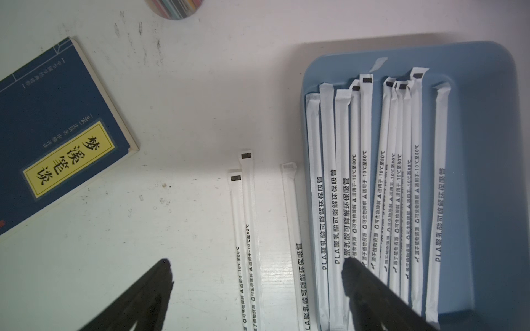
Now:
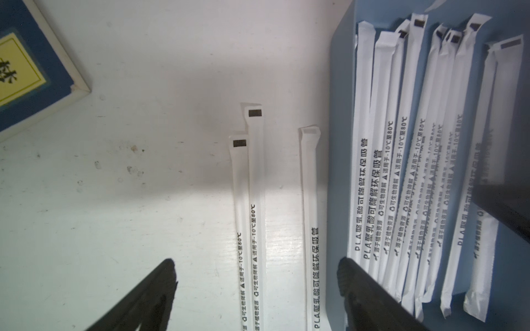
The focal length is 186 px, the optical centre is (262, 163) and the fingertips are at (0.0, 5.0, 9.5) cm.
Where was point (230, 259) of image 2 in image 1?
[232, 268]
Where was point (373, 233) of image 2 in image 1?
[350, 248]
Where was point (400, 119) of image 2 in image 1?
[362, 152]
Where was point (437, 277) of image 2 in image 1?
[422, 291]
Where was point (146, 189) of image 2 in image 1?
[171, 214]
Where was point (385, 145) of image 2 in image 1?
[352, 173]
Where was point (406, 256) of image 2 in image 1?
[384, 270]
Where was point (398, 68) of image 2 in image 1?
[356, 113]
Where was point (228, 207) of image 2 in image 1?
[229, 226]
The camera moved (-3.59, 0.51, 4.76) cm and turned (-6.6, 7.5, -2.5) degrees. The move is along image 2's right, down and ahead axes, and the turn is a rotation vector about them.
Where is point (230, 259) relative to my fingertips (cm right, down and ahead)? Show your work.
In image 1: (232, 268)
Lens distortion: small
Corrected for the turn = (232, 268) rotated by (6.6, -7.5, 2.5) degrees = (205, 242)
Disparity in x = 205 − 230 = -25 px
Pixels from centre = 205 − 262 = -57 px
Depth = (focal length × move right − pixels from centre × move ahead) / disparity = (186 × (-3.59) − (-57) × 4.76) / (-25) = (-667.74 − (-271.32)) / (-25) = -396.42 / (-25) = 15.9 cm
Right of the camera ≈ -2.7 cm
Down from the camera ≈ 7.7 cm
From the fingertips = (right, down, depth) − fingertips = (-2.7, 7.7, 15.9) − (0.0, 5.0, 9.5) = (-2.7, 2.7, 6.4) cm
Would the fingertips close on that exact spot? no
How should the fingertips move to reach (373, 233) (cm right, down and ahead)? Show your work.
In image 1: (350, 248)
Lens distortion: small
Corrected for the turn = (350, 248) rotated by (6.6, -7.5, 2.5) degrees = (316, 223)
Disparity in x = 316 − 373 = -57 px
Pixels from centre = 316 − 262 = 54 px
Depth = (focal length × move right − pixels from centre × move ahead) / disparity = (186 × (-3.59) − 54 × 4.76) / (-57) = (-667.74 − 257.04) / (-57) = -924.78 / (-57) = 16.2 cm
Right of the camera ≈ 9.8 cm
Down from the camera ≈ 5.8 cm
From the fingertips = (right, down, depth) − fingertips = (9.8, 5.8, 16.2) − (0.0, 5.0, 9.5) = (9.8, 0.8, 6.7) cm
Would the fingertips close on that exact spot? no
